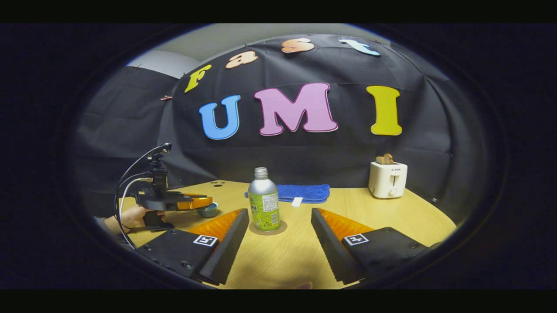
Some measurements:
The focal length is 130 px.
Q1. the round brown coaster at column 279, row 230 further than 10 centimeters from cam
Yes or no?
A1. Yes.

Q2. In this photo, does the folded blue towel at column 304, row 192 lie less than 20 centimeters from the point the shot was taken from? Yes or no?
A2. No.

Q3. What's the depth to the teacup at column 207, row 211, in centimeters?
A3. 32.7 centimeters.

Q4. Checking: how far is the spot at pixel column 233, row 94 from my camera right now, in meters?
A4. 0.575 meters.

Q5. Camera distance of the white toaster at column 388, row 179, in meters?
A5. 0.339 meters.

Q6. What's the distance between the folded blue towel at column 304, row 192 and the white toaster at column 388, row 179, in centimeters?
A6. 36.0 centimeters.

